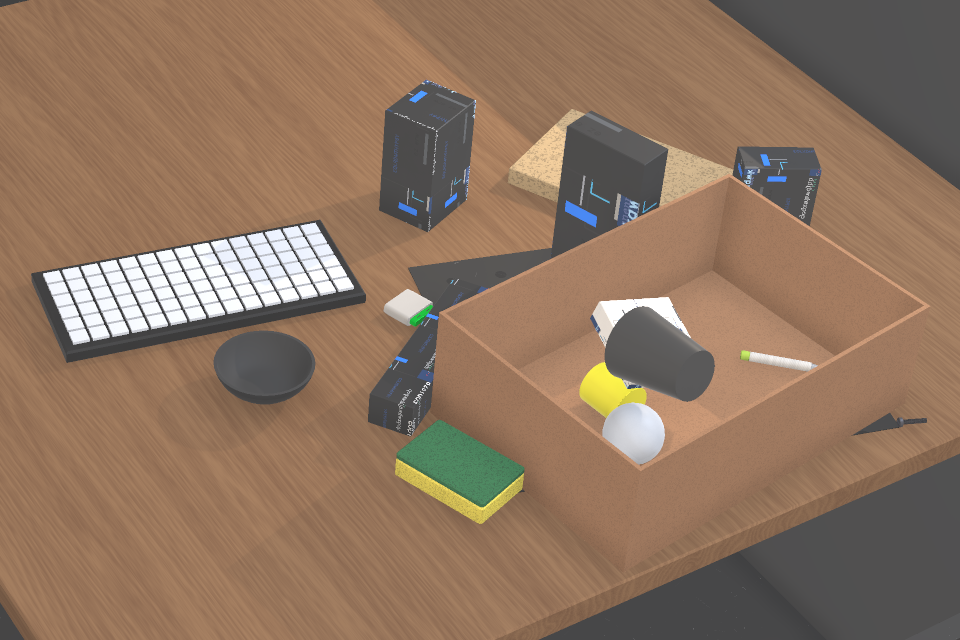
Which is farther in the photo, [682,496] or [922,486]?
[922,486]

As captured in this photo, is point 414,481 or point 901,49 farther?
point 901,49

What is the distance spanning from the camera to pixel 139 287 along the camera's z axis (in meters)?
2.14

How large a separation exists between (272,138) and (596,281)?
1.504 ft

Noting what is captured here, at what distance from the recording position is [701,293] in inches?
87.62

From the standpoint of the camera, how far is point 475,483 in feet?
6.38

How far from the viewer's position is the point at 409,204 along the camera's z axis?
226.9 centimetres

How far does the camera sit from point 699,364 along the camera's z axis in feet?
6.36

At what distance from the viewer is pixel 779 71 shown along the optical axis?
8.457ft

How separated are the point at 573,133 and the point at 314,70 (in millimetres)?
476

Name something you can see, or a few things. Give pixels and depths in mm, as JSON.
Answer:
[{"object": "cylinder", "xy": [608, 391], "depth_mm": 2037}, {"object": "box", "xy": [426, 155], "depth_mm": 2220}]

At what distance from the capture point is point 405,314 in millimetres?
2147

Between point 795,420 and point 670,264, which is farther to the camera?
point 670,264

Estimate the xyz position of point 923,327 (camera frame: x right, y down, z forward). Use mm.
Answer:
(415, 7, 2059)

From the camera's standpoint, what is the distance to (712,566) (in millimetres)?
2979

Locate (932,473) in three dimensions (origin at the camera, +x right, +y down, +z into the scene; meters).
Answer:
(0.535, 0.182, 2.601)

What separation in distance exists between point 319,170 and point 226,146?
0.352 feet

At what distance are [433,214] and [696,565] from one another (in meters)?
0.51
